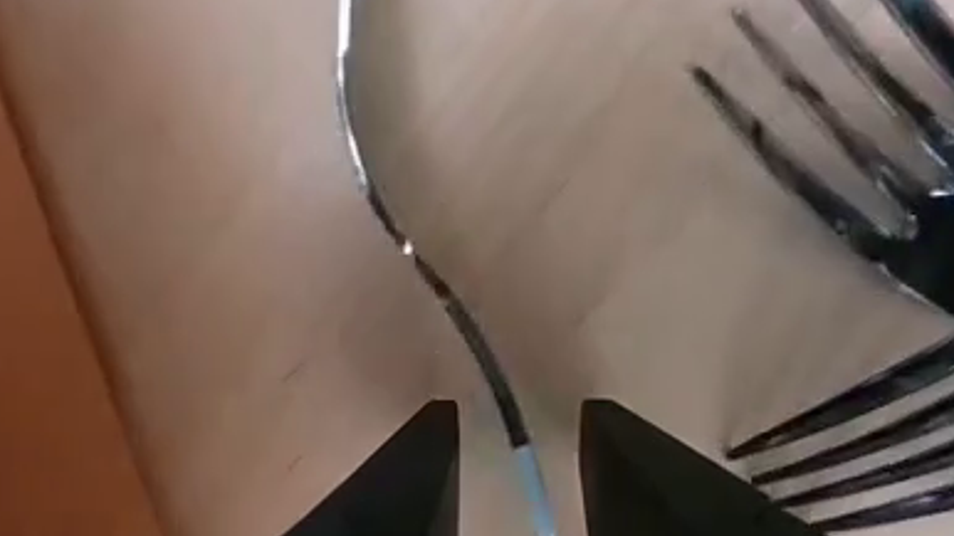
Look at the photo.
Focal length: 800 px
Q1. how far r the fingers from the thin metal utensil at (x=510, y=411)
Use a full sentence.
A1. From the end effector fingertips to the thin metal utensil at (x=510, y=411) it is 5 millimeters.

